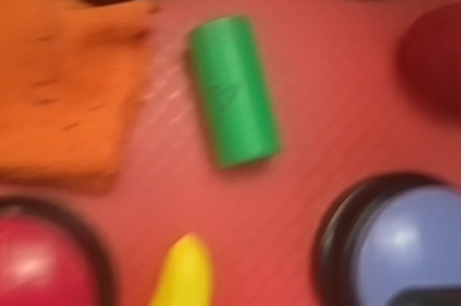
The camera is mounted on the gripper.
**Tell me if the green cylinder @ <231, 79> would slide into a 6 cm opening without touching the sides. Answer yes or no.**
yes

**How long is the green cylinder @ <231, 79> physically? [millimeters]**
I'd guess 63 mm.

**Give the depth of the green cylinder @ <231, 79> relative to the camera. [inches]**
Maybe 9 in.

